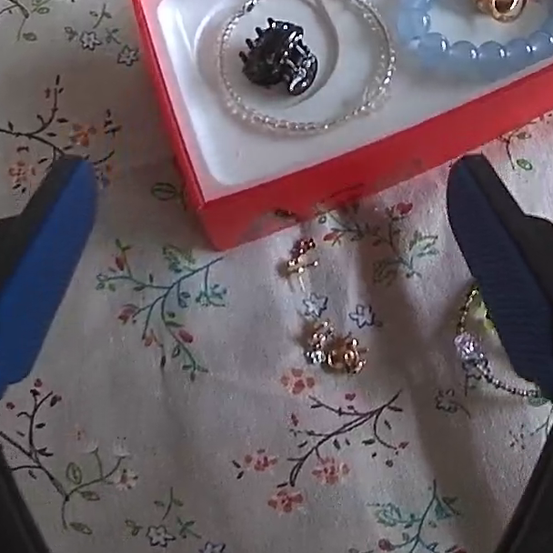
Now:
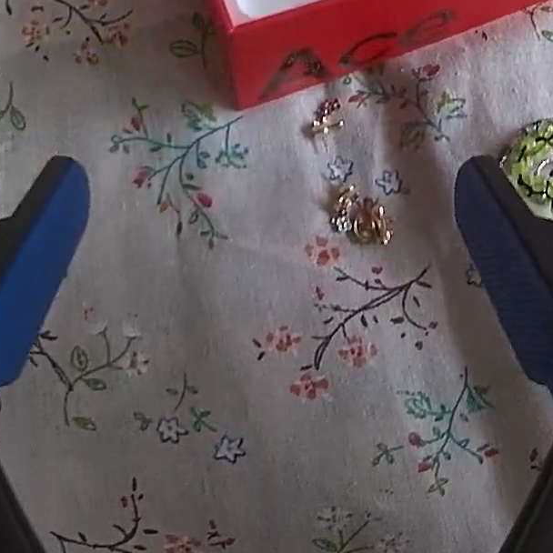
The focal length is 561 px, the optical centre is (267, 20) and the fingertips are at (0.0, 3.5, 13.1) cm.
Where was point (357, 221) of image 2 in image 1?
[331, 354]
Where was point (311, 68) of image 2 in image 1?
[286, 214]
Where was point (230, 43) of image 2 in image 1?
[201, 213]
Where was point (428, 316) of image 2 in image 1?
[399, 437]
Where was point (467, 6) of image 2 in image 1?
[439, 149]
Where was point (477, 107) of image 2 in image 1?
[450, 243]
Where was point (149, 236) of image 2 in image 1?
[135, 367]
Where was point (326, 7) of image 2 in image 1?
[295, 174]
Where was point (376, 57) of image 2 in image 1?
[349, 199]
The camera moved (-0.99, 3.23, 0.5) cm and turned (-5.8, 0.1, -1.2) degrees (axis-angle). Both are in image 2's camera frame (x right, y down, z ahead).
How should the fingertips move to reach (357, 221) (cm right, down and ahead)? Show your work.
Same point in image 1: (331, 354)
Lens distortion: too large to triangulate
Depth ≈ 17.5 cm
Right of the camera ≈ 3.0 cm
Down from the camera ≈ 6.6 cm
Offset = (right, down, depth) - fingertips = (3.0, 6.6, 17.5) - (0.0, 3.5, 13.1) = (3.0, 3.1, 4.4) cm
Between the fingers? no
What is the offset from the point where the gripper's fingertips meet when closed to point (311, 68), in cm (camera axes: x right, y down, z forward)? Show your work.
Same point in image 1: (286, 214)
Lens distortion: too large to triangulate
Depth ≈ 18.0 cm
Right of the camera = (x - centre x) · depth / focal length = (311 - 267) · 18.0 / 561 = 1.4 cm
Down from the camera = (y - centre y) · depth / focal length = (68 - 20) · 18.0 / 561 = 1.5 cm
Offset = (right, down, depth) - fingertips = (1.4, 1.5, 18.0) - (0.0, 3.5, 13.1) = (1.4, -2.0, 4.9) cm
Between the fingers? no
